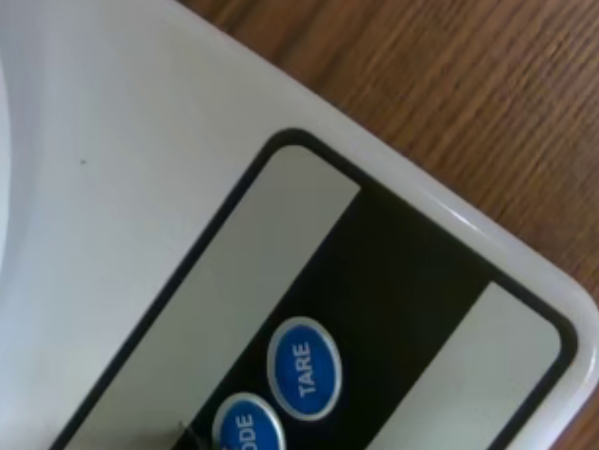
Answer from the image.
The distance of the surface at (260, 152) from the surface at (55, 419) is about 2 inches.
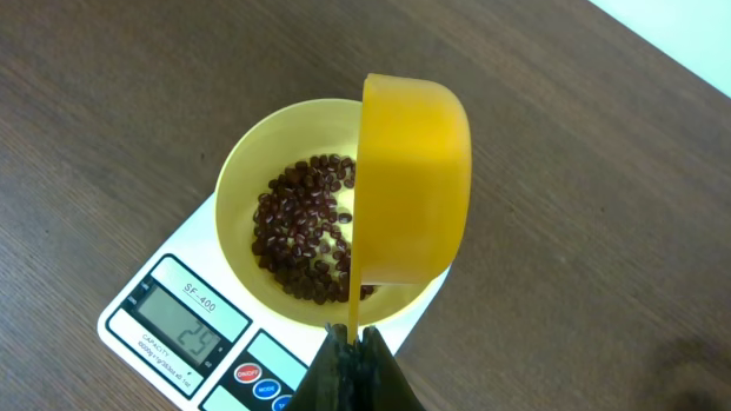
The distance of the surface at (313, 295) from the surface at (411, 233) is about 5 inches.
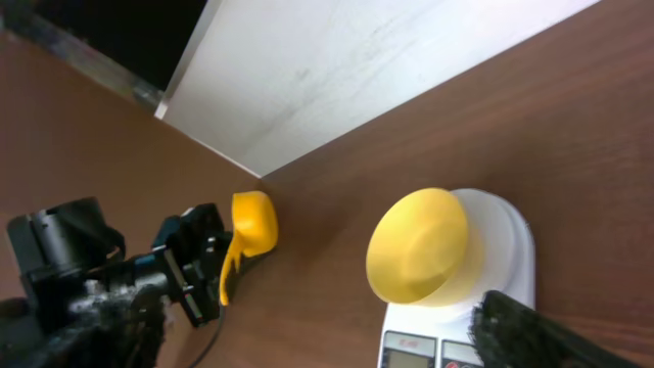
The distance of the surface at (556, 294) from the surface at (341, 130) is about 23 inches.
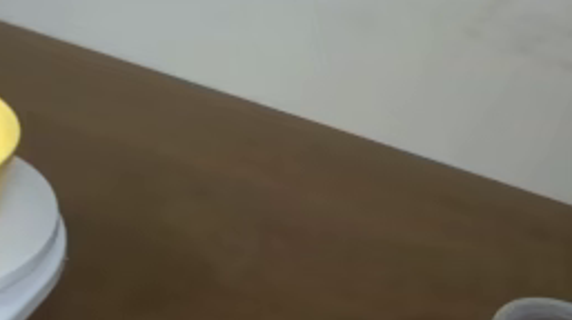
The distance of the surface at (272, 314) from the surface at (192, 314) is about 2 inches.
